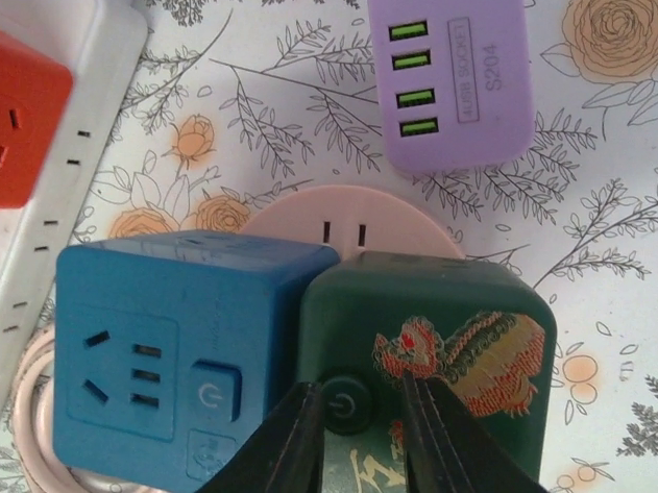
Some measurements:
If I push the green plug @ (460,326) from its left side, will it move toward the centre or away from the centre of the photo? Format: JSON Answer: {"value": "away from the centre"}
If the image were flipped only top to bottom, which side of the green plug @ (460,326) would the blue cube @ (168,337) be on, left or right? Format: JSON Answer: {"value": "left"}
